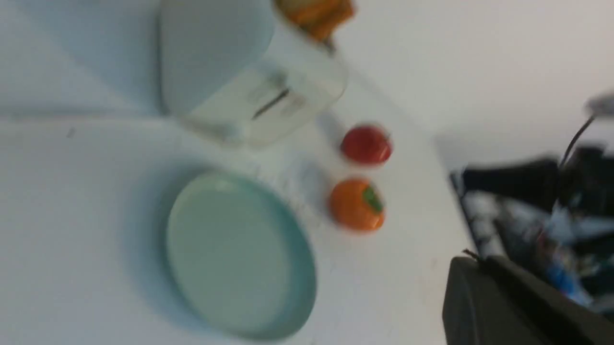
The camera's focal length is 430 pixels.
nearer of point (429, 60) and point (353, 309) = point (353, 309)
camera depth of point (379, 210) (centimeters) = 57.5
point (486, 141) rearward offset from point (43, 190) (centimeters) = 98.7
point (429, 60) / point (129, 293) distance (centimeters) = 83.9
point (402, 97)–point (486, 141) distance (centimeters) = 38.2
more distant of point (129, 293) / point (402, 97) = point (402, 97)
